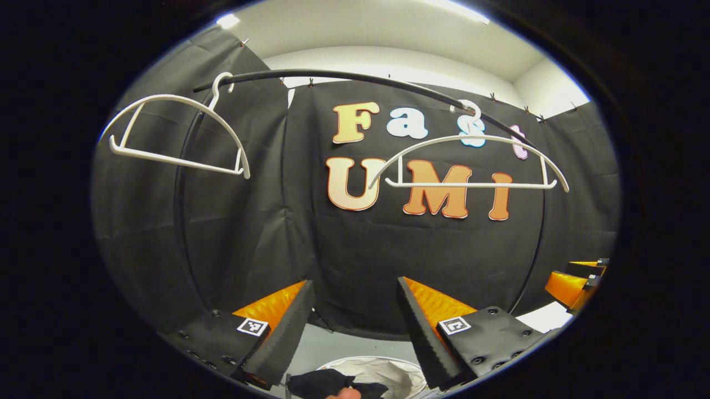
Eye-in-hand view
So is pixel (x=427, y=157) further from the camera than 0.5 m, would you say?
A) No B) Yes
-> B
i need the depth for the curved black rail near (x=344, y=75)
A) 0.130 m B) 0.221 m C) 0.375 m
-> B
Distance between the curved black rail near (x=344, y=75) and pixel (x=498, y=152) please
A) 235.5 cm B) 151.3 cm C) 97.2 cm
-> C
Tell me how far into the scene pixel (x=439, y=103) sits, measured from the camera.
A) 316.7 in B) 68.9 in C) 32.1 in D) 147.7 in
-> C
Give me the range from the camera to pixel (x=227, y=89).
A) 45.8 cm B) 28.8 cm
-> A
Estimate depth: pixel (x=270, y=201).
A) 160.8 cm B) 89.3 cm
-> B
